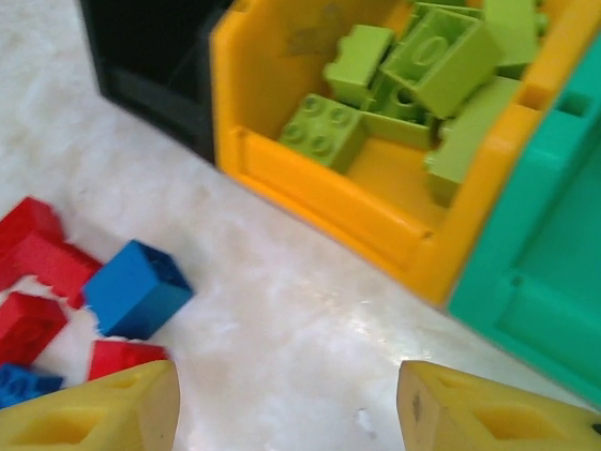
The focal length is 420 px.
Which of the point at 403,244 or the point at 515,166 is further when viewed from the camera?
the point at 403,244

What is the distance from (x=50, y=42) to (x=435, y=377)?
1.404ft

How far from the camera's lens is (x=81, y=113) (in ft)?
1.04

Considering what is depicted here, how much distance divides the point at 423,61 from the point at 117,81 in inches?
7.06

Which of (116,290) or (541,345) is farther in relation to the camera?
(116,290)

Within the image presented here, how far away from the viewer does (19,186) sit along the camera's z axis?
314mm

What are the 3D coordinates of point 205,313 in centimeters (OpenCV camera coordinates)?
(-5.0, 4.6, 21.9)

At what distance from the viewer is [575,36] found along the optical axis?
114 mm

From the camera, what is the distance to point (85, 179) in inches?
11.36

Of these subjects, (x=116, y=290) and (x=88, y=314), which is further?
(x=88, y=314)

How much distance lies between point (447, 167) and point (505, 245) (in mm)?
48

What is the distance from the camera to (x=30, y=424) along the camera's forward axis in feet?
0.21

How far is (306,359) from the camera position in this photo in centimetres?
19.2

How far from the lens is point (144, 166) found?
0.27 m

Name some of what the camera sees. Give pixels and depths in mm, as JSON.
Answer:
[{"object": "red brick", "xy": [18, 245], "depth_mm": 257}, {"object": "blue brick", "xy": [136, 288], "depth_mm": 200}]

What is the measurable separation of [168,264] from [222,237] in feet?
0.11

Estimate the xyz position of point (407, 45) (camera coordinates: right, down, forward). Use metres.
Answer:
(0.044, -0.074, 0.173)

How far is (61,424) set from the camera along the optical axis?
0.226ft
